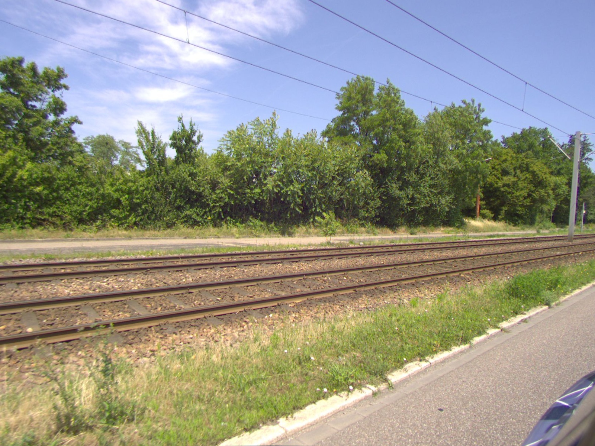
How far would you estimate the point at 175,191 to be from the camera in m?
18.0

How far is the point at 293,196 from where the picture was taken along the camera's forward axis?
22.9 m

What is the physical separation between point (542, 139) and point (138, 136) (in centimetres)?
7527

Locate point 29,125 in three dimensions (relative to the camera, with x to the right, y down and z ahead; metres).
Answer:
(-10.89, -3.81, 14.23)

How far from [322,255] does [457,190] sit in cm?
3312

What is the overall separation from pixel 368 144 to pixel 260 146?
33.6 ft

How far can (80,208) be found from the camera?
1523 cm

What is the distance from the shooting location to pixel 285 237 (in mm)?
20589

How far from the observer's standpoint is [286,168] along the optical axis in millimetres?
21060

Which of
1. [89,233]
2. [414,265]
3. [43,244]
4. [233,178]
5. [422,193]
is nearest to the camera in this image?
[414,265]

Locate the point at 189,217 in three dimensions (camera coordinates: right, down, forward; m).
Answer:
(-5.63, -0.25, 18.78)

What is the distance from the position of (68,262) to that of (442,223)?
33735 millimetres

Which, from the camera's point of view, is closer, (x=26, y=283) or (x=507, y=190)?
(x=26, y=283)

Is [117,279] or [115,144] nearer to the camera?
[117,279]

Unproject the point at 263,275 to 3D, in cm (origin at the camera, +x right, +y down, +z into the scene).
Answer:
(-71, 106, 764)

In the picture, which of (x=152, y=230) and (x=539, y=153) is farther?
(x=539, y=153)

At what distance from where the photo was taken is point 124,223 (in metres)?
16.8

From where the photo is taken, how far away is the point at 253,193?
68.4 ft

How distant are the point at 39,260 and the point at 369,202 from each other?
23.2m

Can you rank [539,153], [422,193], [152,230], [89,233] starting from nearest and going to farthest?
[89,233] < [152,230] < [422,193] < [539,153]

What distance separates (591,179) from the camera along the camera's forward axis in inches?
2716

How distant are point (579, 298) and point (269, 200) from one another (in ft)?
57.2

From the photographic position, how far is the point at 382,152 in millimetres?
27690
